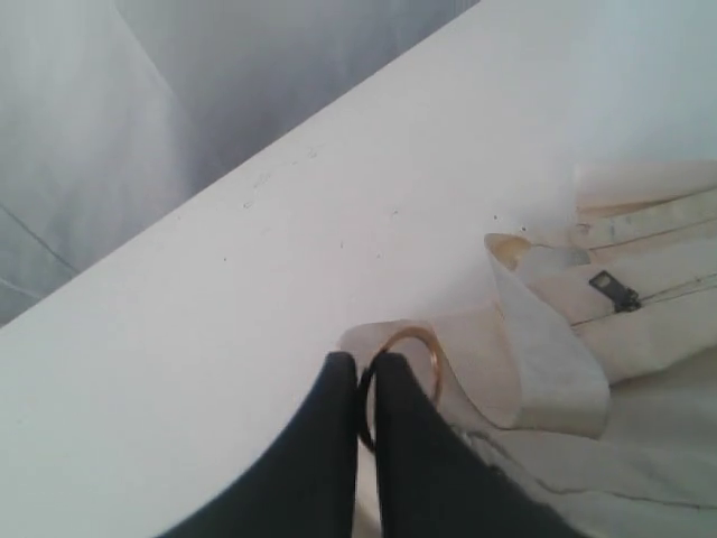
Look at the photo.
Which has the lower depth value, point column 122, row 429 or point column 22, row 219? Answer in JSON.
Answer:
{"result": "point column 122, row 429"}
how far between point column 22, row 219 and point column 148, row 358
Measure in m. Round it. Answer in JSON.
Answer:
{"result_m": 0.16}
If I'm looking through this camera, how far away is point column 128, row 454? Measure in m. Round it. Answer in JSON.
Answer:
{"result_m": 0.36}
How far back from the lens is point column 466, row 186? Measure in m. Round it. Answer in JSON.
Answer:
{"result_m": 0.44}
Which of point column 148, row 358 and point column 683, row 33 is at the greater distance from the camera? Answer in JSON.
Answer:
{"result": "point column 683, row 33"}
